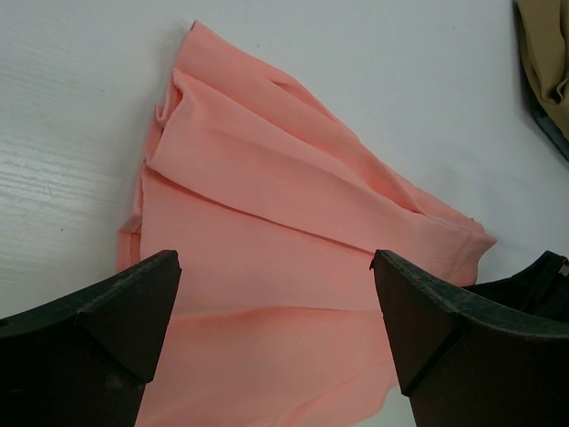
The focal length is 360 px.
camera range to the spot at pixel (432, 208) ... 14.7 inches
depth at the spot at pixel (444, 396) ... 3.3 inches
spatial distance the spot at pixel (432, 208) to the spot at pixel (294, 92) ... 7.5 inches
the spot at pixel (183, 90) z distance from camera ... 10.0 inches
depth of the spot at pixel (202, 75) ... 10.4 inches
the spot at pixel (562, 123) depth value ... 21.3 inches
